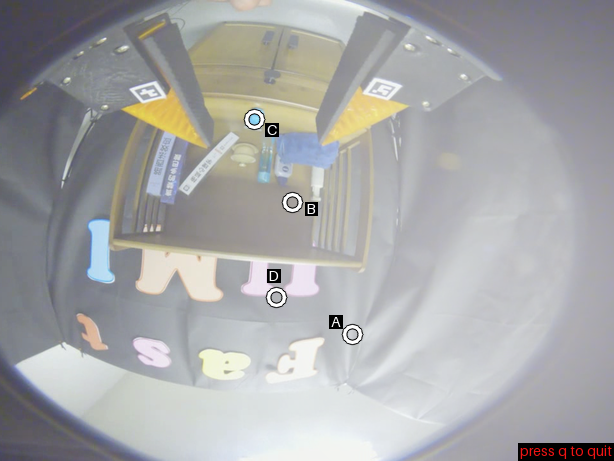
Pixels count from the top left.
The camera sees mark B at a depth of 76.8 cm.
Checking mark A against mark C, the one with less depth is mark C.
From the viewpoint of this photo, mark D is 78.9 cm away.
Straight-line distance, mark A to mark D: 45.1 cm.
